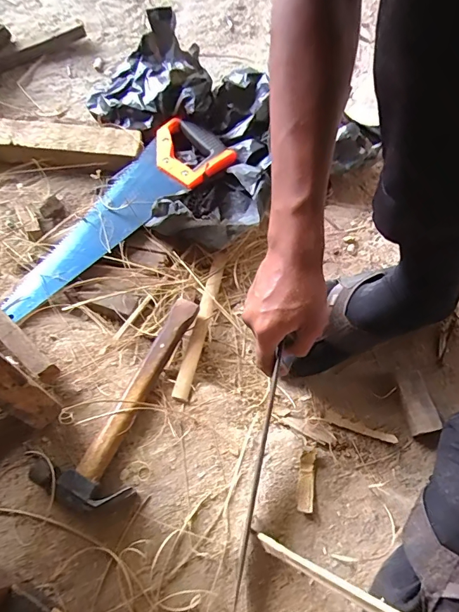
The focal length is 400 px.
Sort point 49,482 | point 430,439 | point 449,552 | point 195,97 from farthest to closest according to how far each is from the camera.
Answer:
point 195,97 > point 430,439 > point 49,482 > point 449,552

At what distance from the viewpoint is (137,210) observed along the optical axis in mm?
573

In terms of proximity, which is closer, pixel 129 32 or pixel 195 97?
pixel 195 97

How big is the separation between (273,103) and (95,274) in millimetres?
297

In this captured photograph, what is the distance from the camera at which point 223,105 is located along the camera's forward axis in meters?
0.634

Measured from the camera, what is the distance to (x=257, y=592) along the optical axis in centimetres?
35.4

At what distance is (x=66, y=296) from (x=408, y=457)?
459 millimetres

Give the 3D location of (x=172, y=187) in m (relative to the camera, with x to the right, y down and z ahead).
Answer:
(-0.082, -0.171, 0.598)

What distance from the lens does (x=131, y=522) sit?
14.74 inches

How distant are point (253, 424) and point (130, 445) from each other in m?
0.134

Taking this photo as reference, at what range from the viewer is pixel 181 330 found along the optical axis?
46.9 centimetres

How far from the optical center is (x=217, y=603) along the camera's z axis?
34.8 cm

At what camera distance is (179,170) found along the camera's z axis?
60.7cm

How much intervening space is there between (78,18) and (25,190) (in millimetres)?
470

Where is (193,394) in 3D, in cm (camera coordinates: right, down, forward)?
(-3.9, 9.9, 44.2)

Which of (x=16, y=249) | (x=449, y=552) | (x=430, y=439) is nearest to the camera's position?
(x=449, y=552)

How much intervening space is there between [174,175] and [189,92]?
0.132m

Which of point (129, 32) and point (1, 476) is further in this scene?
point (129, 32)

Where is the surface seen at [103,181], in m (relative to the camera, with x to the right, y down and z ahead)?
(-0.181, -0.177, 0.591)

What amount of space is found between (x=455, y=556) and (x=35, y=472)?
0.377 metres

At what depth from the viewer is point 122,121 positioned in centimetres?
65.3

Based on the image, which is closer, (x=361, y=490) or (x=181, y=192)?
(x=361, y=490)

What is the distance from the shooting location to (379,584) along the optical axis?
0.341m
